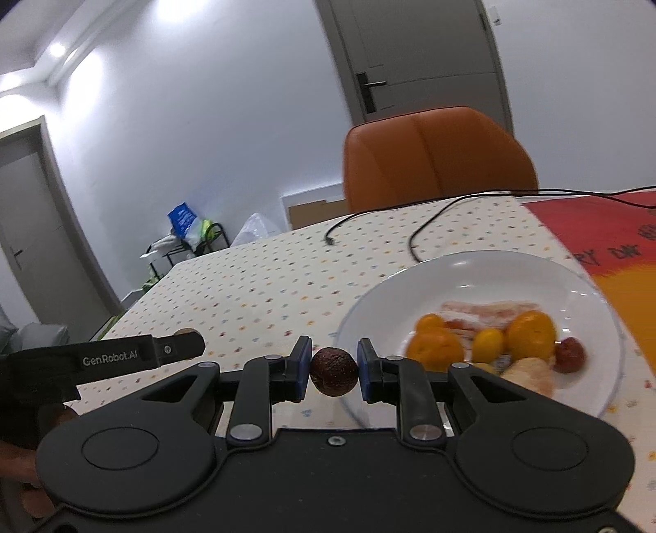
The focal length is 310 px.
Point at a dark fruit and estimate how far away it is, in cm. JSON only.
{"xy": [333, 371], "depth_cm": 11.5}
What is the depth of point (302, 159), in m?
1.676
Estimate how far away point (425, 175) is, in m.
0.648
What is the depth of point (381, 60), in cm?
132.1
